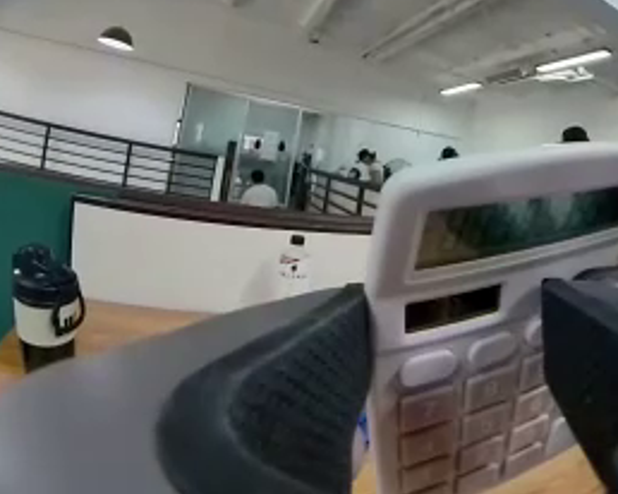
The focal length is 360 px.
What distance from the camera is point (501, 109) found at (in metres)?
4.820

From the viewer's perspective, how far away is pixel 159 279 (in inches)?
33.76

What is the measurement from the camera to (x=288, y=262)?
2.603 feet

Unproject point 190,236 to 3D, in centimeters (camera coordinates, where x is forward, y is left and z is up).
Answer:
(84.9, 25.7, 1.6)

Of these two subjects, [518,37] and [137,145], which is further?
[137,145]

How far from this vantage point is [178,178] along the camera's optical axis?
5529 mm

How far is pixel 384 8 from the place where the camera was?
4081 millimetres

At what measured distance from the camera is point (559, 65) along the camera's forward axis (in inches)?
130.65

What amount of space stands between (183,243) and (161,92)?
5.223 m

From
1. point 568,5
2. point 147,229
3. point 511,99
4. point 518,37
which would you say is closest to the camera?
point 147,229

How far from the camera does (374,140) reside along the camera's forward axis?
18.628 feet

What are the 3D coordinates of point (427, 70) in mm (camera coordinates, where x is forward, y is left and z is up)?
(5114, -1790, 2778)

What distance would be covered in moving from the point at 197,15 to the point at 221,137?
1869 millimetres

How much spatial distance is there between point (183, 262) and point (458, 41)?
503.1cm

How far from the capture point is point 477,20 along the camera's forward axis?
139.04 inches

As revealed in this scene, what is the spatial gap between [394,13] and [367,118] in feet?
6.023

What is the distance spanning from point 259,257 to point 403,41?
15.981 feet

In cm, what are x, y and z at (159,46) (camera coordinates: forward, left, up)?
(494.2, 237.5, 267.0)

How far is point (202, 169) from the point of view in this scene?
5519 millimetres

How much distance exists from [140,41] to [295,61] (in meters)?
2.346

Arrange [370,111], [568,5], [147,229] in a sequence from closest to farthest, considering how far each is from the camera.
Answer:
[147,229] → [568,5] → [370,111]

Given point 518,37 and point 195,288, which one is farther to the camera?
point 518,37

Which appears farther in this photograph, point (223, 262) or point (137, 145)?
point (137, 145)
